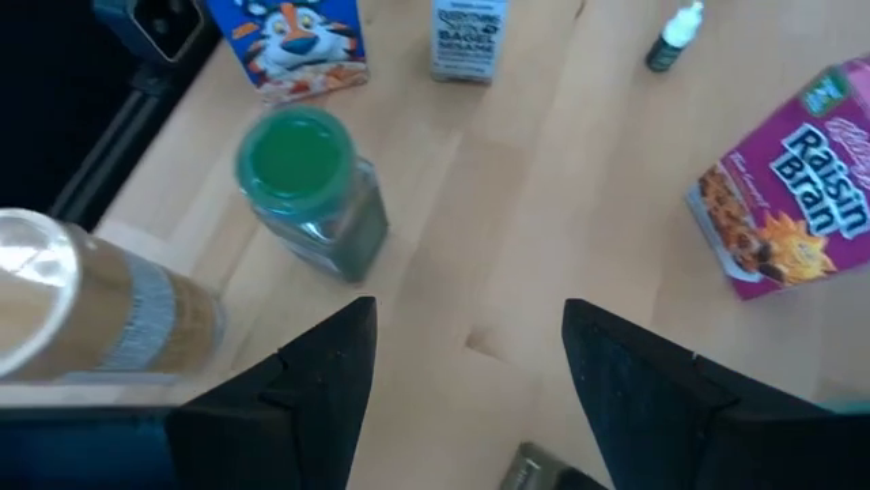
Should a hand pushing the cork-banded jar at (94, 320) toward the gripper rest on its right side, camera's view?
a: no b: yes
a
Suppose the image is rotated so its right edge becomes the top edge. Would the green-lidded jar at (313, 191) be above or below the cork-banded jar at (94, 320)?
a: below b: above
b
